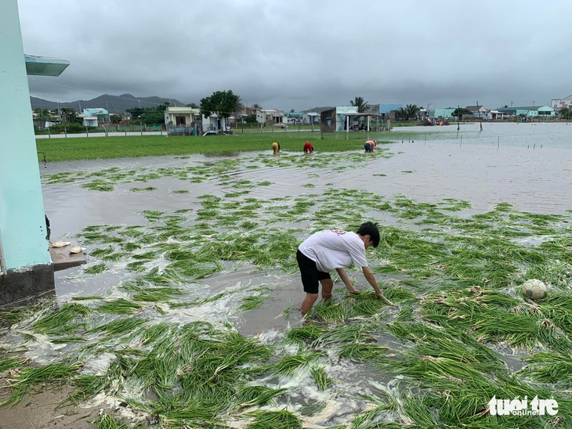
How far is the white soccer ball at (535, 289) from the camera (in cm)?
445.5
